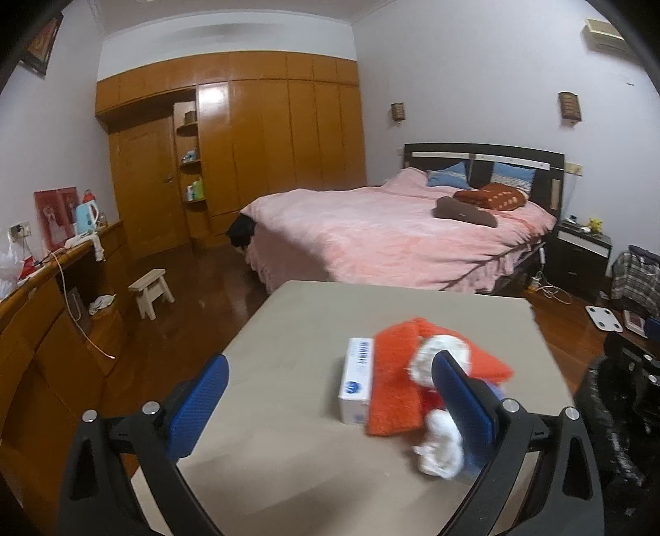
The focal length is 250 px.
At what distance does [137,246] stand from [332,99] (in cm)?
336.7

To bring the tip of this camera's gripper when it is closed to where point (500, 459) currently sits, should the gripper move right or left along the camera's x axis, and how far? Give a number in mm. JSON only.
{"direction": "right", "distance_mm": 46}

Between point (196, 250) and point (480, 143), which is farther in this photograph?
point (196, 250)

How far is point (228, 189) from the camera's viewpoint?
105.98 inches

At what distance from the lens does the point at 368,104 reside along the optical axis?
117.00 inches

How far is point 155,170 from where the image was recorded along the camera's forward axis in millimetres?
2529

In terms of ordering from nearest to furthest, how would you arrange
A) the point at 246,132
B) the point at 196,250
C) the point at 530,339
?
the point at 530,339
the point at 246,132
the point at 196,250

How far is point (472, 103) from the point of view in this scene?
174.6cm

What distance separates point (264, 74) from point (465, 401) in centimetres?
351.4

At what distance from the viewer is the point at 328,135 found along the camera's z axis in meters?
3.05

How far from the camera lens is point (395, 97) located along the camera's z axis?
253.7 centimetres

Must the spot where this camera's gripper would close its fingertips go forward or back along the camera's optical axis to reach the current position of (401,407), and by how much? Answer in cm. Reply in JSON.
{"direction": "forward", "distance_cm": 9.7}

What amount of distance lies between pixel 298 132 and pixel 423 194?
189.5 centimetres

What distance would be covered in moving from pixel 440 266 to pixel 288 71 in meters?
3.23

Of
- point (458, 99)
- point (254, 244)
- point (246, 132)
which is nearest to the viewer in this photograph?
point (254, 244)

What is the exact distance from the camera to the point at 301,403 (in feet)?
0.98

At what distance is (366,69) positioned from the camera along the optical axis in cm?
269.6

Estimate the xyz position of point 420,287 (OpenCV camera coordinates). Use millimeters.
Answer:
(262, 21, 703)

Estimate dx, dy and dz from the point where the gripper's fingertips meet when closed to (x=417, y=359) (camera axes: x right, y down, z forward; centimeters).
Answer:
(8.5, 4.1, 9.6)

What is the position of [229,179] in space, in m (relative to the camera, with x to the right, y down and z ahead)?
(-1.186, -1.189, 2.649)

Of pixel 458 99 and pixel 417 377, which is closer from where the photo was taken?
pixel 417 377

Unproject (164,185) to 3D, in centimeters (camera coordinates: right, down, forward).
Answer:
(-220.3, -126.7, 267.0)

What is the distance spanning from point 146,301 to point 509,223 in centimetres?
225.4

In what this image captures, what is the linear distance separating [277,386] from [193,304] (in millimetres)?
1575

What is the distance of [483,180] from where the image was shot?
73.99 inches

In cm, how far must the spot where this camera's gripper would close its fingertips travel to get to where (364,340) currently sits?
19.9

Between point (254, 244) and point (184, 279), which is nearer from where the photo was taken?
point (254, 244)
